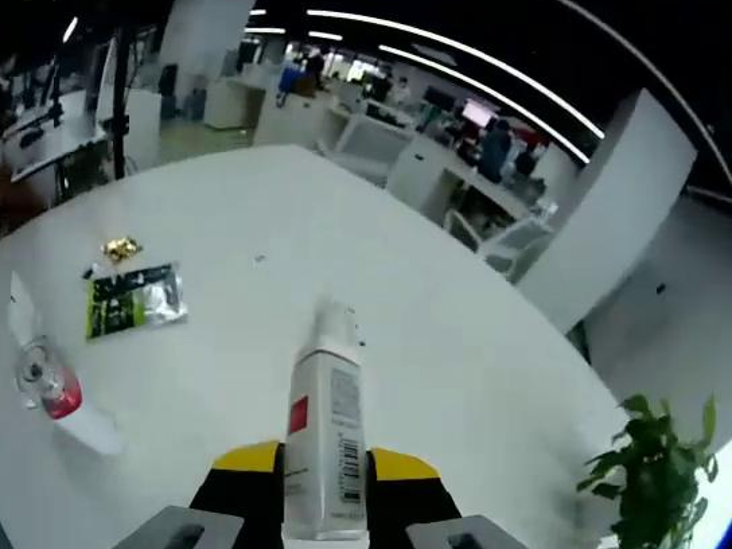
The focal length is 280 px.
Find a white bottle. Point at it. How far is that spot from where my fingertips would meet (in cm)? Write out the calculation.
Where the fingertips would meet: at (352, 429), depth ≈ 12.8 cm
White bottle: at (326, 450), depth ≈ 9.3 cm
Ahead = object depth - fingertip depth = 9.3 - 12.8 = -3.5 cm
Right of the fingertips ≈ -1.2 cm
Down from the fingertips ≈ -0.7 cm
Straight-line distance = √(ahead² + right² + down²) = √((-3.5)² + (-1.2)² + (-0.7)²) = 3.8 cm
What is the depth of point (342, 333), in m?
0.142
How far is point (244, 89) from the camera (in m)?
2.627
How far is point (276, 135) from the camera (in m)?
2.387
